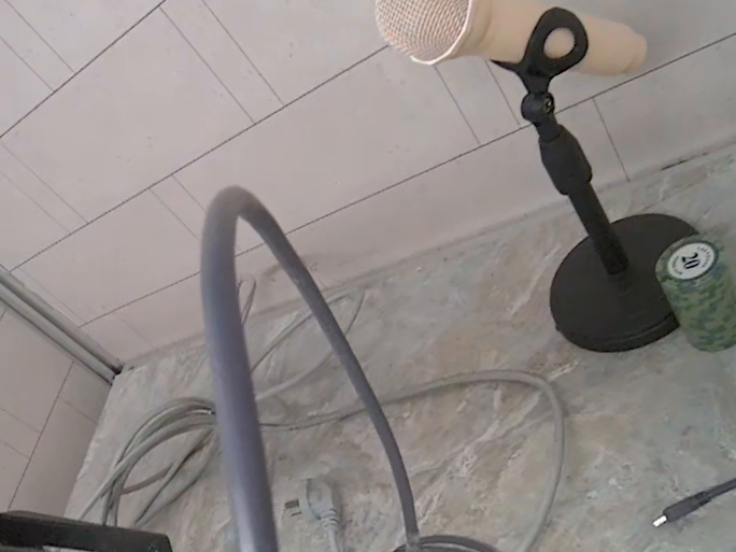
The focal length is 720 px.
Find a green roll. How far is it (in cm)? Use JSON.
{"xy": [692, 269], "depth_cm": 44.9}
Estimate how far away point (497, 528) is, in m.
0.52
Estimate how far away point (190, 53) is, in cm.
64.1
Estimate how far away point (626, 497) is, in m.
0.47
